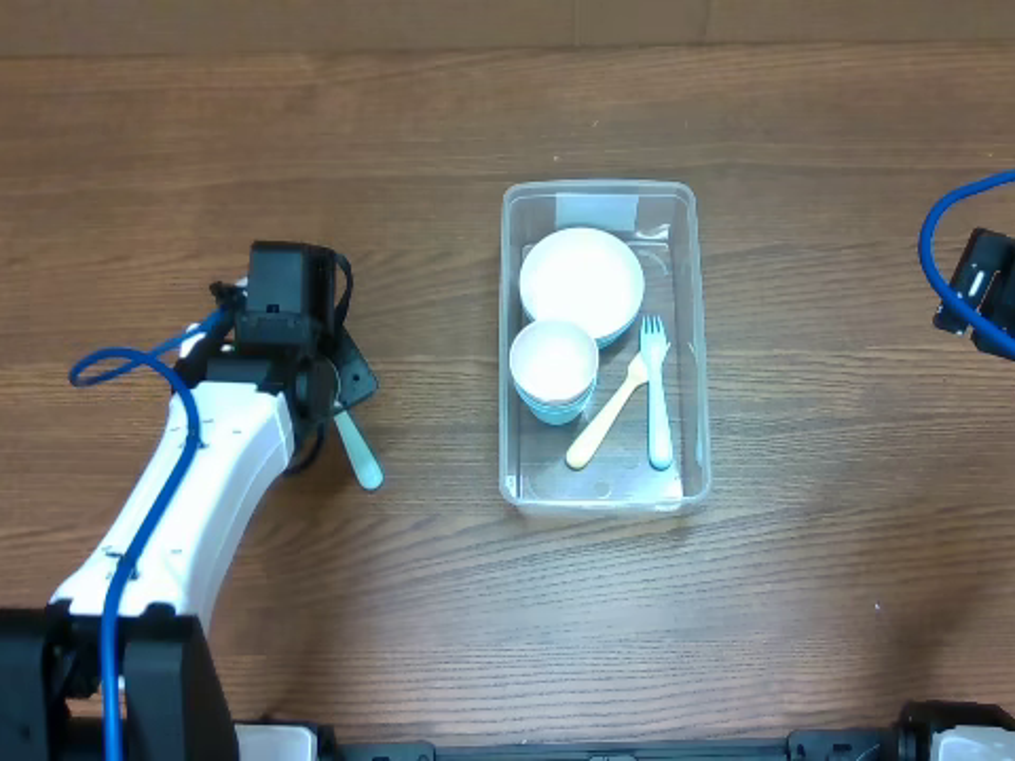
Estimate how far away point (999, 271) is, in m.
0.587
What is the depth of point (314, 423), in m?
0.774
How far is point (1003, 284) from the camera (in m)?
0.581
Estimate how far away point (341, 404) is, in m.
0.777
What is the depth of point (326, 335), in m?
0.775
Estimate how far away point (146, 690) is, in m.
0.412
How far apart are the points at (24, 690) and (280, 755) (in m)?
0.246
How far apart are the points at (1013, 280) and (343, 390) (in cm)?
49.5
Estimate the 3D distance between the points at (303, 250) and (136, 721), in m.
0.336
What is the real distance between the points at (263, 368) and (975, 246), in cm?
44.2
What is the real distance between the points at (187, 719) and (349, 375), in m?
0.390
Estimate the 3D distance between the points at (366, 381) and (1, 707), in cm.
39.9
